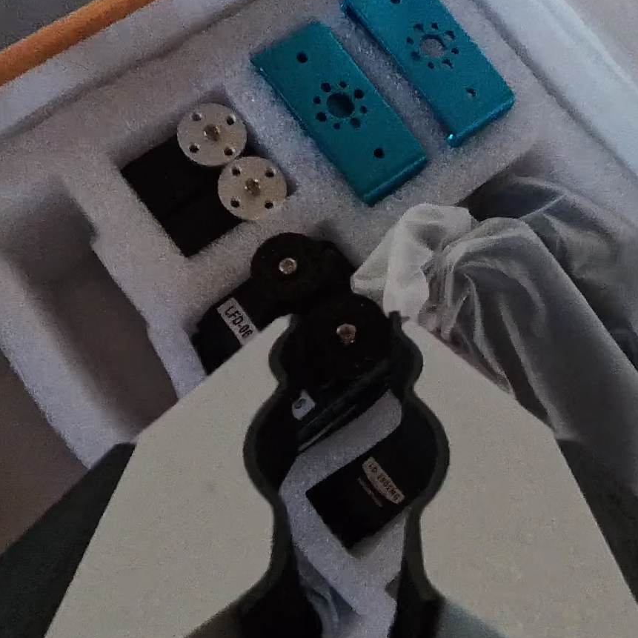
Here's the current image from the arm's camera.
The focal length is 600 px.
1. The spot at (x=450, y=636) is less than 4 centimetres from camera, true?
no
